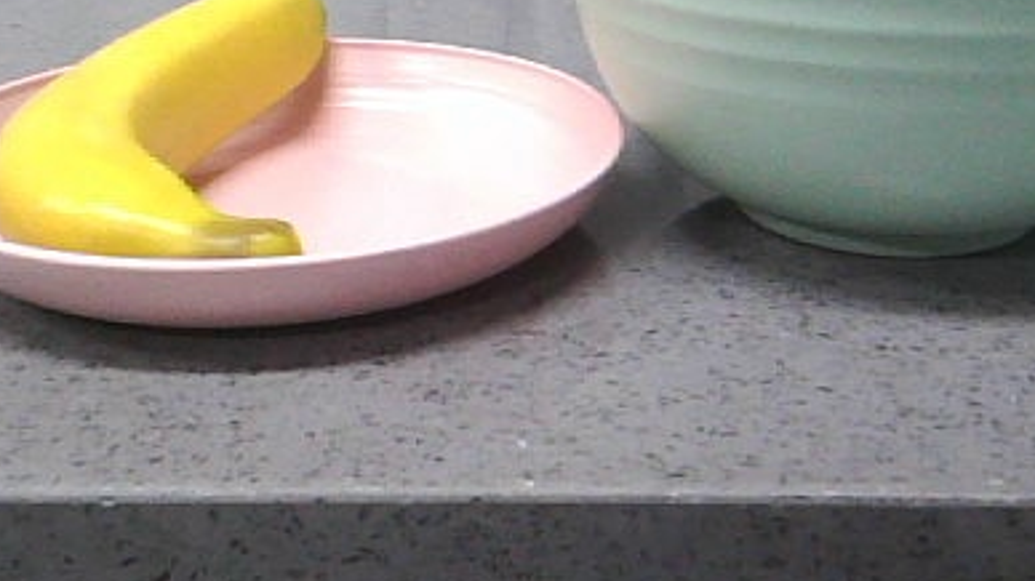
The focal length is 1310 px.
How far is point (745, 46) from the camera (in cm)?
29.6
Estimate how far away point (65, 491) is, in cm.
25.3
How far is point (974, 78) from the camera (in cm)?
28.2
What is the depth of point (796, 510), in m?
0.251
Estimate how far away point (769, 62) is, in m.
0.295
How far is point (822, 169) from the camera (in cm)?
30.8
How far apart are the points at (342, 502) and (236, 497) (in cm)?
2.1
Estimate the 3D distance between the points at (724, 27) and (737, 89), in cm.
1.5
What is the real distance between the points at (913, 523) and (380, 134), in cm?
25.2
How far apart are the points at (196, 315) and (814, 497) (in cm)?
13.7
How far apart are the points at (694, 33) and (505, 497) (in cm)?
12.0
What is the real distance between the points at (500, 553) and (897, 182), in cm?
12.8
